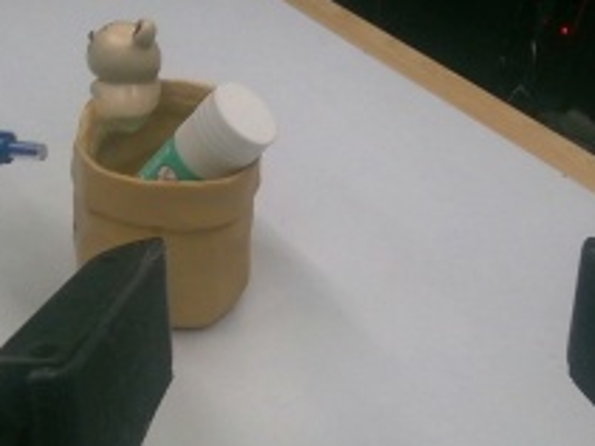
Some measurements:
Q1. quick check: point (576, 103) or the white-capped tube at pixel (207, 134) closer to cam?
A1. the white-capped tube at pixel (207, 134)

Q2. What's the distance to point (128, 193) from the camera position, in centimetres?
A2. roughly 20.0 centimetres

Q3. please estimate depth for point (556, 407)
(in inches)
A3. roughly 10.1 inches

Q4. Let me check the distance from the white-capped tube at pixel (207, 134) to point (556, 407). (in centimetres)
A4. roughly 18.5 centimetres

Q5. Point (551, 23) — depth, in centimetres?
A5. roughly 191.0 centimetres

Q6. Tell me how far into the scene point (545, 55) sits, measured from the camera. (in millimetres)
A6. roughly 1940 millimetres

